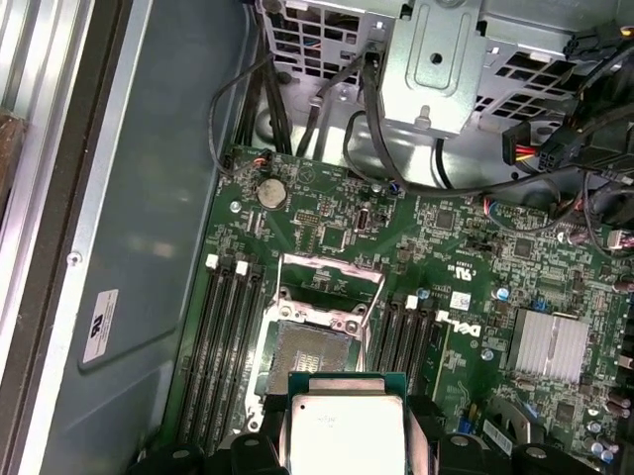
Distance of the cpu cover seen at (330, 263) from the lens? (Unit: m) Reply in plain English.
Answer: The cpu cover seen at (330, 263) lies at roughly 0.249 metres from the camera.
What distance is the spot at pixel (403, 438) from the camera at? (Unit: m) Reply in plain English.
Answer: The distance between the lens and the spot at pixel (403, 438) is 0.132 metres.
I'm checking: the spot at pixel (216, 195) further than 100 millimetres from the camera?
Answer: yes
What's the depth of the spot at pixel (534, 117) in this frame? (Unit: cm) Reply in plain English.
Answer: Looking through the camera, the spot at pixel (534, 117) is about 26.7 centimetres away.
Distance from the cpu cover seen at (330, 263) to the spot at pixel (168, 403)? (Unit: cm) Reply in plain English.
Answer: The real-world distance between the spot at pixel (168, 403) and the cpu cover seen at (330, 263) is approximately 15.2 centimetres.
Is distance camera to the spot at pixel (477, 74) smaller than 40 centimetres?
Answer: yes
